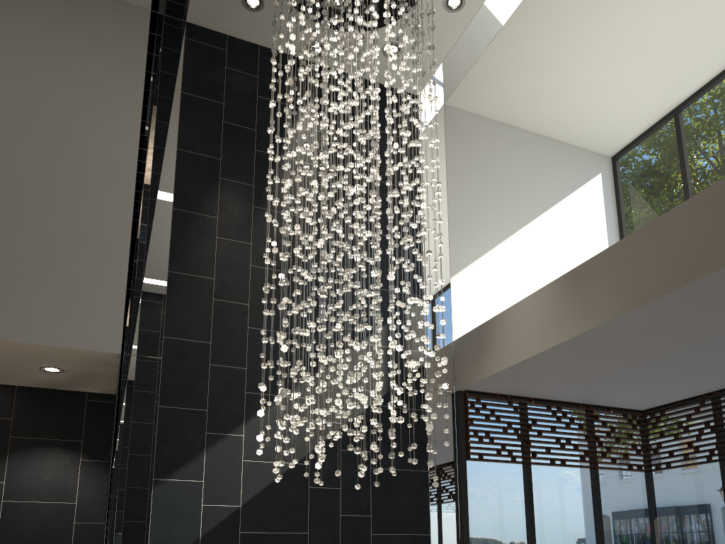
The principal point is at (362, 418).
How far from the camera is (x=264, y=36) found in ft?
18.3

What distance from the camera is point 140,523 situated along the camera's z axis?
4.44 m

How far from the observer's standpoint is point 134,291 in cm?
476

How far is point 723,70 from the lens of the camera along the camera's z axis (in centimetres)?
599

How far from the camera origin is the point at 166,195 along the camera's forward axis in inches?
198

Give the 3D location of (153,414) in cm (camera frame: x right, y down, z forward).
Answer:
(-158, -3, 463)

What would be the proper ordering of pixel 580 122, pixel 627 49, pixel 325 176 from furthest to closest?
pixel 580 122
pixel 627 49
pixel 325 176

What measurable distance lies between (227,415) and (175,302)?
100 cm

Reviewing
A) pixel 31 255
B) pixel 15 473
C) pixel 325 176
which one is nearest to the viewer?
pixel 325 176

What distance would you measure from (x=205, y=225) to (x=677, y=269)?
11.8ft

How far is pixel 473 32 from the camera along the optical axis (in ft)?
18.2

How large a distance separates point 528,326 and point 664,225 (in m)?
1.31

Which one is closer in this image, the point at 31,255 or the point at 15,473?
the point at 31,255

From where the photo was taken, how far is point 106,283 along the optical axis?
15.4 feet

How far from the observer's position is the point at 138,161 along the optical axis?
499 centimetres

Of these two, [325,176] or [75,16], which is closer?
[325,176]

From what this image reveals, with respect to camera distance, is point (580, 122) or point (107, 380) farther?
point (580, 122)

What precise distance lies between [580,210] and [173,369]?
4.90m

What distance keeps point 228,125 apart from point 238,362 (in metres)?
2.17

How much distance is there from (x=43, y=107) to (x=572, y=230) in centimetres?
525

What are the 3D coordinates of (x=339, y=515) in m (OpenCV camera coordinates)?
(-0.19, 0.80, 5.05)

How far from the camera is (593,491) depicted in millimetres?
6113

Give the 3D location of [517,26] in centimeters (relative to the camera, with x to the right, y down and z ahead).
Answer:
(140, -352, 549)
